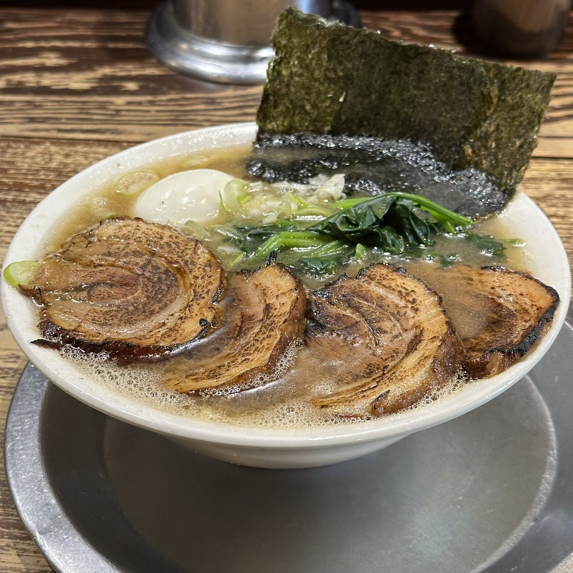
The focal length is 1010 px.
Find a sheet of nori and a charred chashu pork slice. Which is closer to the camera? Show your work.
Sheet of nori: at (403, 95), depth ~ 41.0 cm
Charred chashu pork slice: at (128, 289), depth ~ 33.6 cm
Depths: 33.6 < 41.0
Closer: charred chashu pork slice
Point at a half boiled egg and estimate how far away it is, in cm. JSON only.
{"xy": [182, 197], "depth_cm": 39.0}
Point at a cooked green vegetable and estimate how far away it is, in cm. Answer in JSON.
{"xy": [349, 231], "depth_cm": 36.7}
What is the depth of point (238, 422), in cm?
30.1
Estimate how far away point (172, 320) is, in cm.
32.7
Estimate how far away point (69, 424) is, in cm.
36.7
